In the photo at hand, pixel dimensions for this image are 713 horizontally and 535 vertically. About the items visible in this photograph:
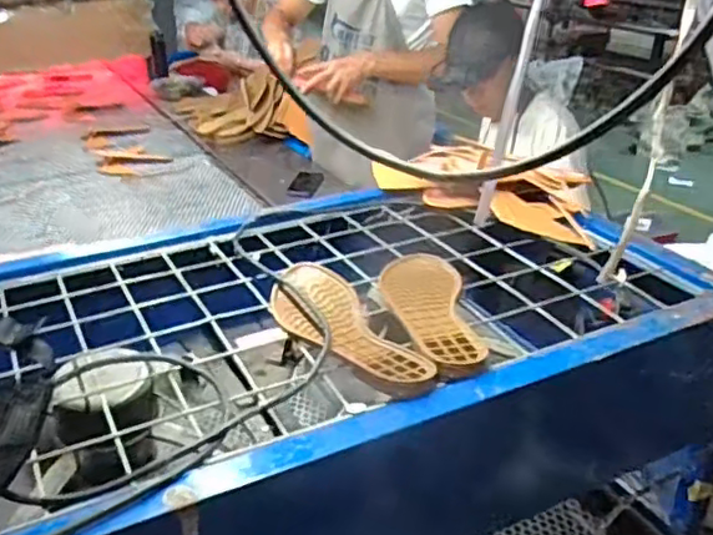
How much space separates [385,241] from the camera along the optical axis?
3.246ft

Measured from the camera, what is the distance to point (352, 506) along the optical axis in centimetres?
101.2

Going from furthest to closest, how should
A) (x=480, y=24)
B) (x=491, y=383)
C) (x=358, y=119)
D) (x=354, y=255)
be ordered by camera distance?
(x=358, y=119) > (x=480, y=24) > (x=354, y=255) > (x=491, y=383)

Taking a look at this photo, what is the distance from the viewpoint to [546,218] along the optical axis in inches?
40.05

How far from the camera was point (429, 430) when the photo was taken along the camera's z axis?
1.038 m

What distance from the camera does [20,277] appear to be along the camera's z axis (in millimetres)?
919

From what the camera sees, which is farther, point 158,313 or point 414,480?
point 414,480

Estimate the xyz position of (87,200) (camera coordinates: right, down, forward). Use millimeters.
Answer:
(-884, -222, 2390)

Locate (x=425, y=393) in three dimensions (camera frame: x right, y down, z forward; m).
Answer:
(0.064, 0.116, 0.684)

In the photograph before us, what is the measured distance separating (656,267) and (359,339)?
406mm

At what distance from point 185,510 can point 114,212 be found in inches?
75.55

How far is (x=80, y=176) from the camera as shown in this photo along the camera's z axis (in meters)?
2.552

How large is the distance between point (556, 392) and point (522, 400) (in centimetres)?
4.7

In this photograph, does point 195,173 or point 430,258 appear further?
point 195,173

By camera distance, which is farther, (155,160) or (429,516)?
(155,160)

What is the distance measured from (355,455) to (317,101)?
142.5 cm

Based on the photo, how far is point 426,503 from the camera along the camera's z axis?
1023 mm

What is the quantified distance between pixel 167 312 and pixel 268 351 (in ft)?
0.796

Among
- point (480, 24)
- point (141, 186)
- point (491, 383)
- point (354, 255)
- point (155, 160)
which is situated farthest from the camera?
point (155, 160)

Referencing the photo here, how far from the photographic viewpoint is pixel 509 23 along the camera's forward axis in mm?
1623

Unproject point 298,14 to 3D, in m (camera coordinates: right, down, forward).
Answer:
(-0.191, -0.834, 2.408)

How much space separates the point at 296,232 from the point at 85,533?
58.1 centimetres

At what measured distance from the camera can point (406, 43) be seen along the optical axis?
2.103m
